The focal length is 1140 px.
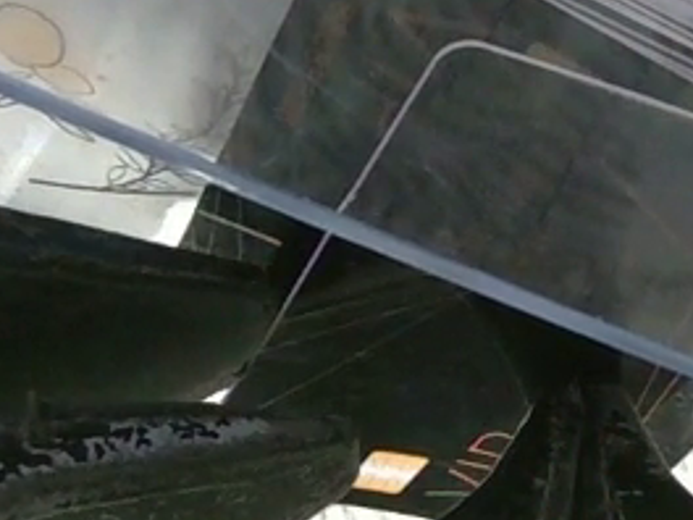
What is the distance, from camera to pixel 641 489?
101mm

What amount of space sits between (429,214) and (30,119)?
0.079 metres

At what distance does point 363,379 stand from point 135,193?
2.29 inches

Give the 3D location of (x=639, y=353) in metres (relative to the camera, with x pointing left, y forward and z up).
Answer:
(-0.030, 0.112, -0.009)

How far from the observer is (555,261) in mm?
112

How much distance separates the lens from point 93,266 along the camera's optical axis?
11.1 centimetres

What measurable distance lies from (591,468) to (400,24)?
0.050 meters

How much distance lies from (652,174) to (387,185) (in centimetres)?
2.8

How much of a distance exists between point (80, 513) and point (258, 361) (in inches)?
1.63

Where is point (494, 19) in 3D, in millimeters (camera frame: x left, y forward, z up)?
(-16, 121, 26)

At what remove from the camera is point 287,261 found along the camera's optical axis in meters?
0.128

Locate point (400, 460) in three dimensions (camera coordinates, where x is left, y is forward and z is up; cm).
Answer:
(-0.7, 13.3, -2.3)

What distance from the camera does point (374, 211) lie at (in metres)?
0.112

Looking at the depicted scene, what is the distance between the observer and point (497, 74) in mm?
118

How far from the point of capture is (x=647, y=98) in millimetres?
118

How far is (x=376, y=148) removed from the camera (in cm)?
11.4

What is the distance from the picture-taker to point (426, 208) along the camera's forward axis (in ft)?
0.368
